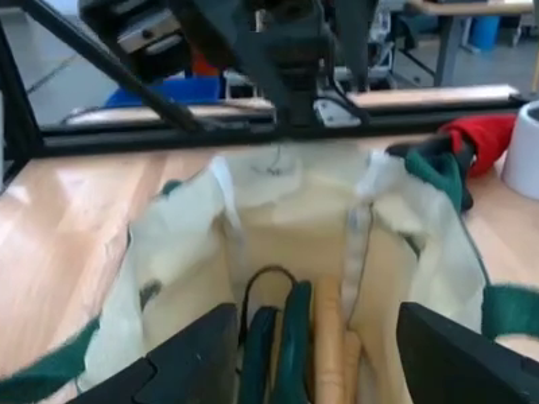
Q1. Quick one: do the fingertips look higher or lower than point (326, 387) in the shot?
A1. Higher

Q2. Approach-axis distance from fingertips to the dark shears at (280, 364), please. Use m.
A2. 0.102 m

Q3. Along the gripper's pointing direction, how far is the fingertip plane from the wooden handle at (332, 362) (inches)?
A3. 4.4 in

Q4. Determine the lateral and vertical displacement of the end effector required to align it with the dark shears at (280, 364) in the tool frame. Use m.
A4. Left: 0.007 m, down: 0.087 m

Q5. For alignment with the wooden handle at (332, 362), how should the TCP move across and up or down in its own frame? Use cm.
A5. Right: 2.2 cm, down: 9.2 cm

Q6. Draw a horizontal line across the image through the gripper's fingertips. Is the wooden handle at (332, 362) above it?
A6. No

